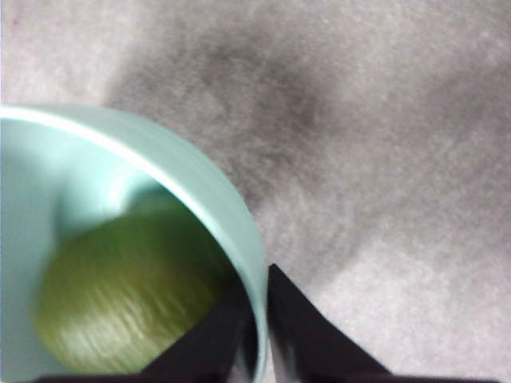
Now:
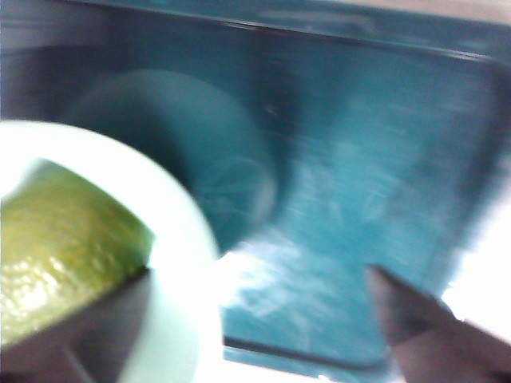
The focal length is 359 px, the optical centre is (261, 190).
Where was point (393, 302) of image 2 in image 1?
on the gripper
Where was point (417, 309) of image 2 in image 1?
on the gripper
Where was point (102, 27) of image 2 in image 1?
out of view
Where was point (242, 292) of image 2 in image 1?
out of view
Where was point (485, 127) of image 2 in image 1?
out of view
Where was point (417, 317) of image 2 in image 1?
on the gripper
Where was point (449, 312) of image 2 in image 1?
on the gripper
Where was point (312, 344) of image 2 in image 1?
out of view
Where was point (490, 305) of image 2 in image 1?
out of view
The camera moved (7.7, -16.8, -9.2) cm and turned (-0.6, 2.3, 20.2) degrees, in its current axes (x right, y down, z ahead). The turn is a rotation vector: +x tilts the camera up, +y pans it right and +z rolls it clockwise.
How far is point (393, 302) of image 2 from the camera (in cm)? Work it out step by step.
In image 1: it moves with the camera, so can't triangulate
Estimated depth: about 9.8 cm
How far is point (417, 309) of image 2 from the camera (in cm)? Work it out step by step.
In image 1: it moves with the camera, so can't triangulate
Estimated depth: about 8.9 cm
